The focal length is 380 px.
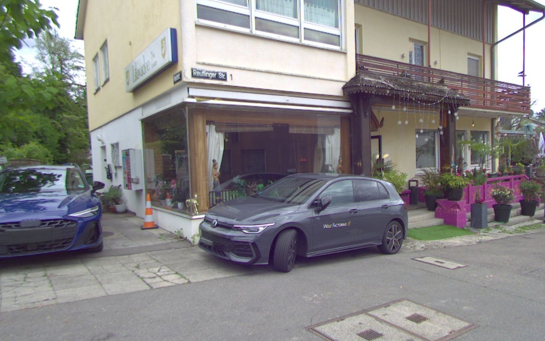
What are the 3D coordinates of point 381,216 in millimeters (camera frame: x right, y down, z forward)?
(1978, 797, 6791)

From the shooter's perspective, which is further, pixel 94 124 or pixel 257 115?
pixel 94 124

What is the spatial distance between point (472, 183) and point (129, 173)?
32.0ft

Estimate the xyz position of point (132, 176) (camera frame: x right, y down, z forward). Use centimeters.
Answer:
(-357, 16, 974)

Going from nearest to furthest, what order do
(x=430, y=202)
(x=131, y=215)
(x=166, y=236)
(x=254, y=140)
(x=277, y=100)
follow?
(x=166, y=236)
(x=277, y=100)
(x=131, y=215)
(x=430, y=202)
(x=254, y=140)

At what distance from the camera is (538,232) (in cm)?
1035

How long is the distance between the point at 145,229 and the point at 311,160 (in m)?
4.78

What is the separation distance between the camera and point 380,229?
22.4 feet

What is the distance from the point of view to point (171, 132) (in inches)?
392

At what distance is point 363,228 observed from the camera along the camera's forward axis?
21.3 feet

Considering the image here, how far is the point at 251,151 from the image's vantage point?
12.6 m

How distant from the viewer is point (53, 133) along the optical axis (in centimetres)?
4480

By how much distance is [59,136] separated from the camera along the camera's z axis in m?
46.9

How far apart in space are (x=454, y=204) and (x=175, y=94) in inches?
326

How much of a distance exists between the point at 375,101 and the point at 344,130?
1.05m

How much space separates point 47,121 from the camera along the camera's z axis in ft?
146

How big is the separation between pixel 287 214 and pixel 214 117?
10.2 feet

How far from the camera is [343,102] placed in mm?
9295

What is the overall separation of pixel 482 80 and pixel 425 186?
4038mm

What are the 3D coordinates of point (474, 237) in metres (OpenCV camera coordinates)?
(5.13, 1.64, 9.41)

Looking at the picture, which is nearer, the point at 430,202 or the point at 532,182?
the point at 430,202

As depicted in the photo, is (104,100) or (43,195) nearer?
(43,195)

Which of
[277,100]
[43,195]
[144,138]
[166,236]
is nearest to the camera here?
[43,195]
